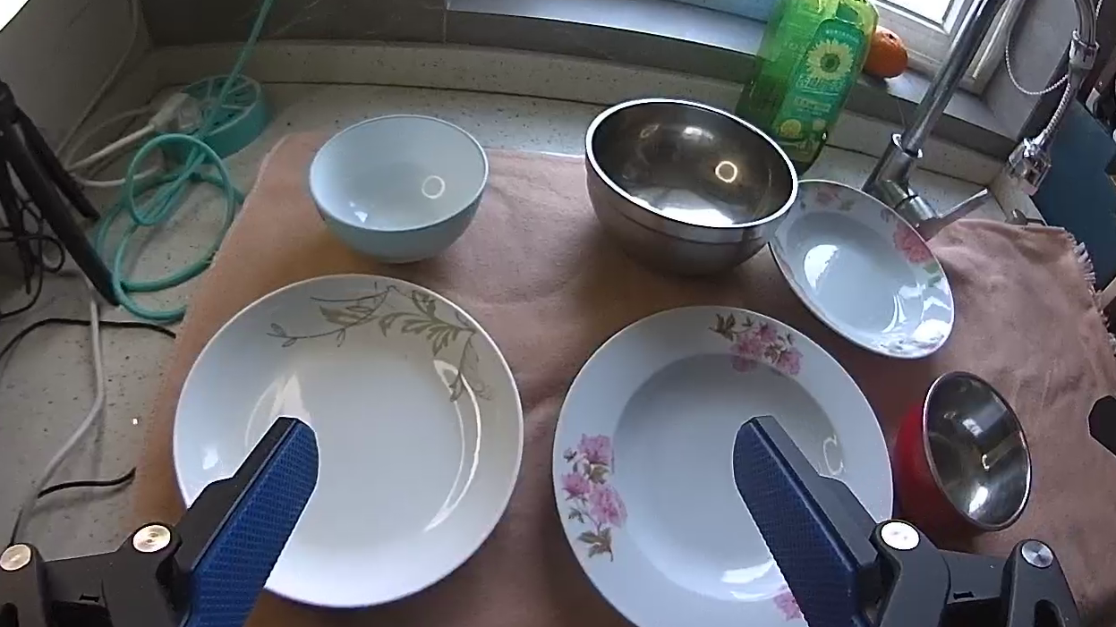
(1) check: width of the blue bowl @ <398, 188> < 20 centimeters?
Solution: yes
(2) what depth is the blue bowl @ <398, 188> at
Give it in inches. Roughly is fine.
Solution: 14 inches
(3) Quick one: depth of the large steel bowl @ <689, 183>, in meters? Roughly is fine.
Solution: 0.38 meters
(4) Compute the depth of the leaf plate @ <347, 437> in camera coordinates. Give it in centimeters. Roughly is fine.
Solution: 27 centimeters
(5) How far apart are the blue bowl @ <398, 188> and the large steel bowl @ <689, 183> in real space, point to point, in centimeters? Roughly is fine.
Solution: 20 centimeters
